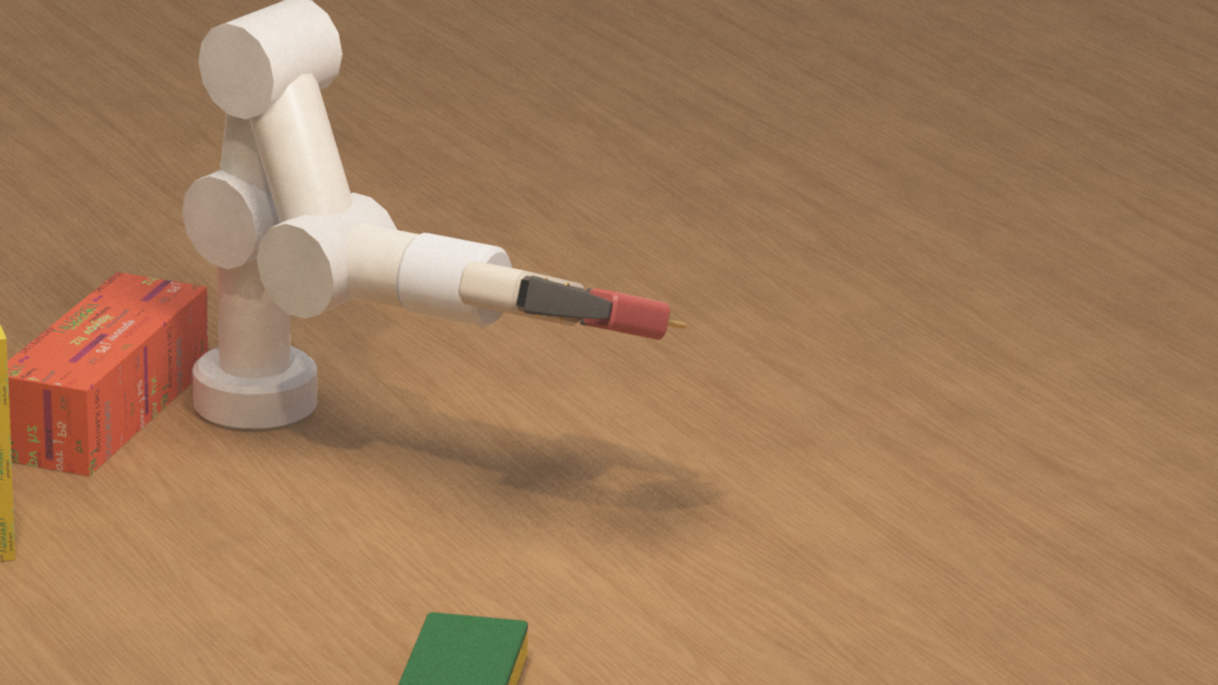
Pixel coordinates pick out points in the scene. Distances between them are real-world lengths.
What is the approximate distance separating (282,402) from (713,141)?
69.7 centimetres

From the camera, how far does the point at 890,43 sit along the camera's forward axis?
3.645 meters

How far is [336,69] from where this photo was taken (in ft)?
9.054

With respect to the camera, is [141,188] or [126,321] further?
[141,188]

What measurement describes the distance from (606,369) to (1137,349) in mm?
413

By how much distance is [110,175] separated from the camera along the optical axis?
3.289 metres

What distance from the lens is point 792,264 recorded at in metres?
3.144

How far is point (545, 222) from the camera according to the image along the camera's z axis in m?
3.215

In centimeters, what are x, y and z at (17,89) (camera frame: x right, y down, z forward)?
(-52.6, -22.5, 347.3)

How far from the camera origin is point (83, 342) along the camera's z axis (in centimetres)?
280.0

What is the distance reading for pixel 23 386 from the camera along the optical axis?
8.996 ft

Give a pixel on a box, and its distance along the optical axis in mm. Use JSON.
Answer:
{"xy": [104, 371], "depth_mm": 2755}

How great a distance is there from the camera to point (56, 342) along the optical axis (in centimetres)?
279.9

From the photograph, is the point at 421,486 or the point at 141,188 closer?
the point at 421,486

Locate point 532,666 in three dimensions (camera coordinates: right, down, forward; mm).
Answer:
(-50, 208, 2512)

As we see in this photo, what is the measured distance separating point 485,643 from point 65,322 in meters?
0.512

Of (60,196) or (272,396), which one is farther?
(60,196)

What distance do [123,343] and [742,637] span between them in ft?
1.757
